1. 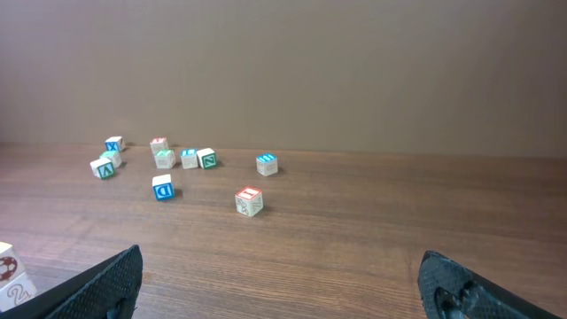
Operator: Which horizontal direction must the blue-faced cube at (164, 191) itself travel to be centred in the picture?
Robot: Right.
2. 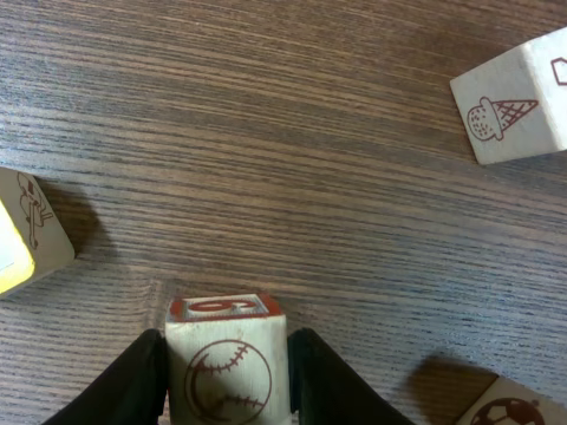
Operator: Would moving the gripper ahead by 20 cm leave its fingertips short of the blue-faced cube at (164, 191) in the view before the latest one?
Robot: Yes.
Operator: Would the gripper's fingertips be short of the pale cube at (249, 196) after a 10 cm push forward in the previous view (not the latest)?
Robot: Yes.
